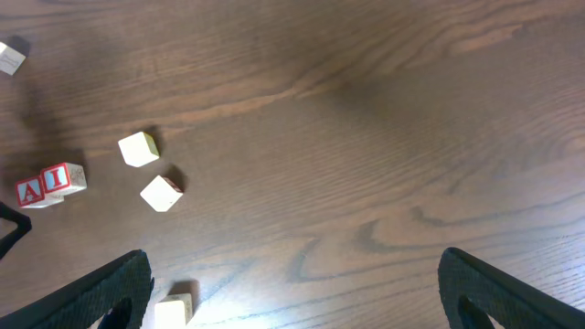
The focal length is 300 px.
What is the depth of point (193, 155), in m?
0.378
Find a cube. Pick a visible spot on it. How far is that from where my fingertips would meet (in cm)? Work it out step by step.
Where the fingertips would meet: at (289, 272), depth ≈ 9.5 cm
Cube: at (139, 150), depth ≈ 34.7 cm
Forward = object depth − fingertip depth = 34.7 − 9.5 = 25.2 cm
Right of the fingertips ≈ -17.6 cm
Down from the fingertips ≈ -5.0 cm
Straight-line distance = √(forward² + right² + down²) = √(25.2² + (-17.6)² + (-5.0)²) = 31.1 cm
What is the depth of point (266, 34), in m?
0.408
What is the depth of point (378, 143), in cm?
38.8
